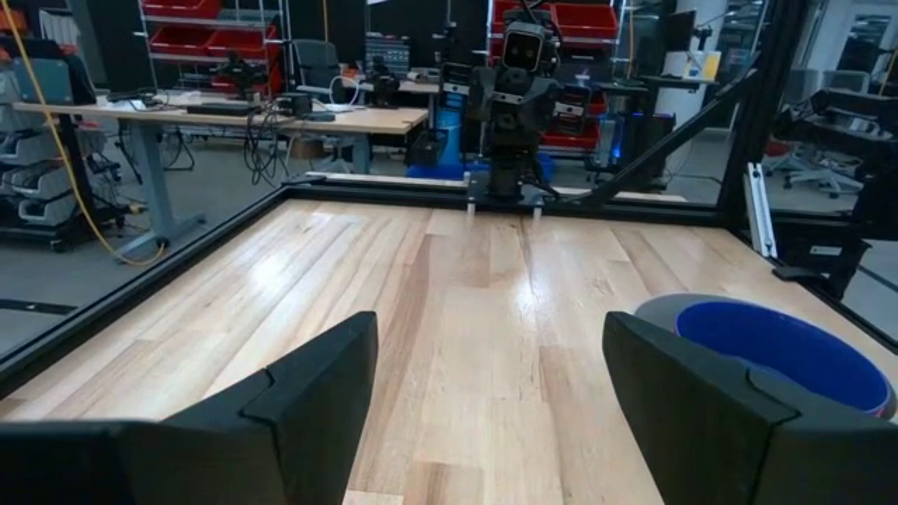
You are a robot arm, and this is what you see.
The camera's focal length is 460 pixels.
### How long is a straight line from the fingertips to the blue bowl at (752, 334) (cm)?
33.5

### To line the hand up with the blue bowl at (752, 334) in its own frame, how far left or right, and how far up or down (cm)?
22.5 right / 12.3 down

